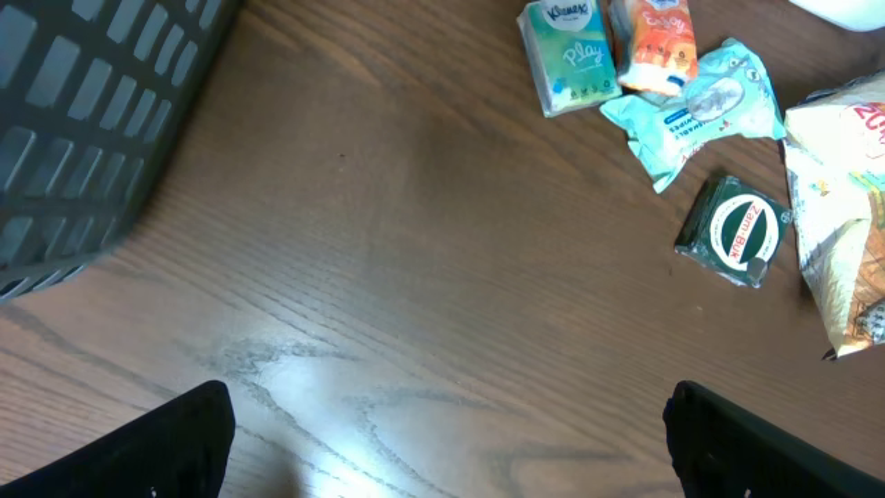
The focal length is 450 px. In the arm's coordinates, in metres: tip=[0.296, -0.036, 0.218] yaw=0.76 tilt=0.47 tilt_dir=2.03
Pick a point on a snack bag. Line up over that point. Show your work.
Snack bag: at (653, 28)
Where the gripper would land: (397, 293)
Gap right in the picture ≈ 0.161 m
Gap up in the picture ≈ 0.175 m
Picture right, in the arm's axes = (cos(yaw), sin(yaw)) = (cos(0.76), sin(0.76)) = (0.725, 0.689)
Picture up, in the arm's axes = (-sin(yaw), cos(yaw)) = (-0.689, 0.725)
Move = gap right · picture right + gap up · picture up = 0.161 · (0.725, 0.689) + 0.175 · (-0.689, 0.725) = (-0.004, 0.238) m
New position = tip + move = (0.296, -0.036) + (-0.004, 0.238) = (0.292, 0.202) m
Length of the move = √((-0.004)² + 0.238²) = 0.238 m
Lined up already (within 0.02 m)? 0.238 ≥ 0.02, so no
